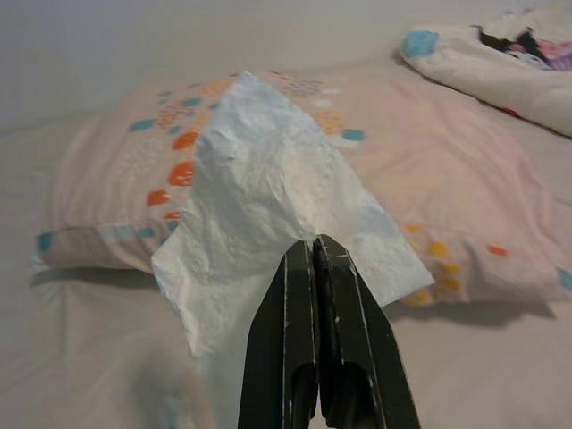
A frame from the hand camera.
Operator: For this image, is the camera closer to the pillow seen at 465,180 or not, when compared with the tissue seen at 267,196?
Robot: No
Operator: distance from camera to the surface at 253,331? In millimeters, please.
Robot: 72 mm
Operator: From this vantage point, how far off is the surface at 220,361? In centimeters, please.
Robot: 13 cm
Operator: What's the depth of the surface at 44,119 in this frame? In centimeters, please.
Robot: 81 cm
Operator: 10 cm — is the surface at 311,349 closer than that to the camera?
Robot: Yes
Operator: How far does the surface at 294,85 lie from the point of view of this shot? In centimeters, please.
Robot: 49 cm
